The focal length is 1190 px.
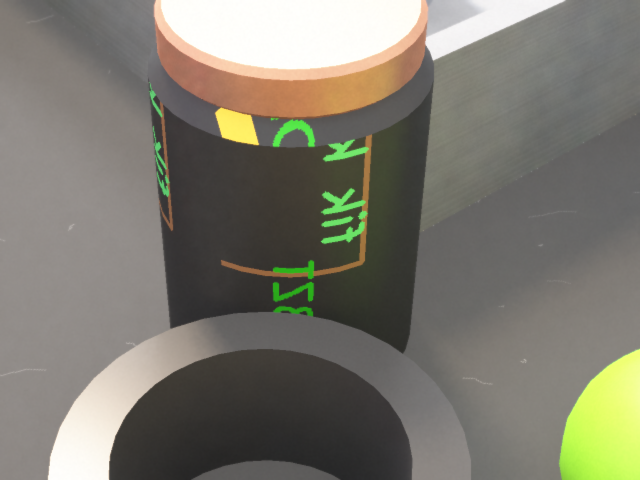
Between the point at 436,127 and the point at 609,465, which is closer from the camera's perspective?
the point at 609,465

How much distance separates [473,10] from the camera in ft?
1.84

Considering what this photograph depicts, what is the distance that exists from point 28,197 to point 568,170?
0.21 m

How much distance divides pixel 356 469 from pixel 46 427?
98mm

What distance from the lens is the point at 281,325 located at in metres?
0.33

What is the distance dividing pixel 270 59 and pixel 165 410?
10.1 centimetres

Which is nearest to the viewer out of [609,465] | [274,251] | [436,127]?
[609,465]

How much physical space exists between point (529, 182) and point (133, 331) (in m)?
0.17

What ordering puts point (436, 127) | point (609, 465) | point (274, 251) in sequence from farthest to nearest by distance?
point (436, 127) > point (274, 251) > point (609, 465)

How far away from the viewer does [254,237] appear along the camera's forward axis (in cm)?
32.2

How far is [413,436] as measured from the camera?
0.30 metres

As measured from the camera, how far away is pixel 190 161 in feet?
1.04

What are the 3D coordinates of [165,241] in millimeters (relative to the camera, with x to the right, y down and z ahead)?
(-46, 0, 355)

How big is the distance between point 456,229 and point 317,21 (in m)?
0.15

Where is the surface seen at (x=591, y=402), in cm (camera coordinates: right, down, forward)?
(7.2, 4.3, 31.3)

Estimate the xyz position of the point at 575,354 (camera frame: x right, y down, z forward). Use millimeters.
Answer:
(85, 38, 394)

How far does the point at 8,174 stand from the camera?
46.3cm

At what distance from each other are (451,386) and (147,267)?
0.12m

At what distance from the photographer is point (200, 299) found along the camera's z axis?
1.143ft

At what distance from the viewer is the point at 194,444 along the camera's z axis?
1.126 ft

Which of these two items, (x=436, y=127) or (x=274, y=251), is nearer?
(x=274, y=251)

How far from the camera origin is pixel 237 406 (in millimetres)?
341
